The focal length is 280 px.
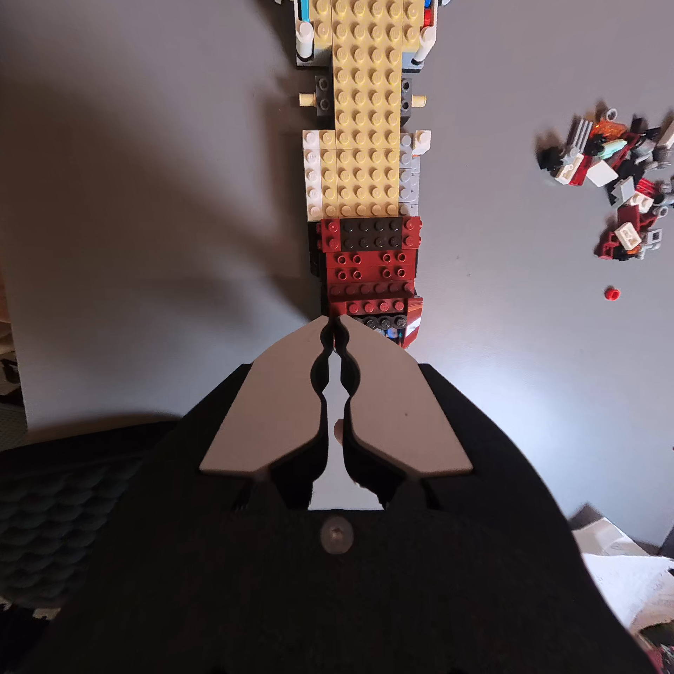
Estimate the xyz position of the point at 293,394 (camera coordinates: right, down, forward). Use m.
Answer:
(-0.013, 0.017, 0.084)

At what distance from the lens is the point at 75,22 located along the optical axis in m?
0.127

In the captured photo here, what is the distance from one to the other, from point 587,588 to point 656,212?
0.810 ft

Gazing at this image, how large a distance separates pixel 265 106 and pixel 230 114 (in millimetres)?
18

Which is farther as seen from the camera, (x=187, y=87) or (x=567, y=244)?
(x=567, y=244)

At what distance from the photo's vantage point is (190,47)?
135 millimetres

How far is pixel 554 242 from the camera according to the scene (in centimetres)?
18.5

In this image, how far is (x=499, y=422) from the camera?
22.4 cm

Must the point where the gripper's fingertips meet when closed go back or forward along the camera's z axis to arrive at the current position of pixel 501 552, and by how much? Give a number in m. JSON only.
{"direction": "back", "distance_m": 0.097}

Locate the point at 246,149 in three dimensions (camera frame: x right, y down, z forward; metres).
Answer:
(-0.048, -0.099, 0.150)

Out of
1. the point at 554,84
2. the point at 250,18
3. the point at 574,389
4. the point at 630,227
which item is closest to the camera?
the point at 250,18

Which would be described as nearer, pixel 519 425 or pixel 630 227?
pixel 630 227

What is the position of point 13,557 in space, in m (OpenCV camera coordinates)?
(-0.209, 0.143, 0.183)

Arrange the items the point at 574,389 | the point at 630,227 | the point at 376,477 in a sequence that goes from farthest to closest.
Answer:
the point at 574,389 > the point at 630,227 > the point at 376,477

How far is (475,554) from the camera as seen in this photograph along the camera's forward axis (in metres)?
0.047

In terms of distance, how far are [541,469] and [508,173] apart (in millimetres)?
236

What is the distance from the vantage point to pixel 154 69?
0.445 ft

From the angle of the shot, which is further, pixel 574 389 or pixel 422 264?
pixel 574 389

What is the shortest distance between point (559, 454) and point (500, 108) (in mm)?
262

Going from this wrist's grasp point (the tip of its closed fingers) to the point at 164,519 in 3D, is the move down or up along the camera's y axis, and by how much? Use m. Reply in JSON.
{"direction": "down", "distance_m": 0.044}

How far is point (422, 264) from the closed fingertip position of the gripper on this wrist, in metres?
0.075

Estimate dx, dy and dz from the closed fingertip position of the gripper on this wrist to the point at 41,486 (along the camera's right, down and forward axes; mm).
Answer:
(-177, 98, 26)

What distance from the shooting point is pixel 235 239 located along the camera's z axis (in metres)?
0.162

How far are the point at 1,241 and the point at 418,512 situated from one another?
229mm

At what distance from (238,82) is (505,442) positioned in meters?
0.192

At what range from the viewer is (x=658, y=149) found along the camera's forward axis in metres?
0.173

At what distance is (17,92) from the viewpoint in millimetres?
132
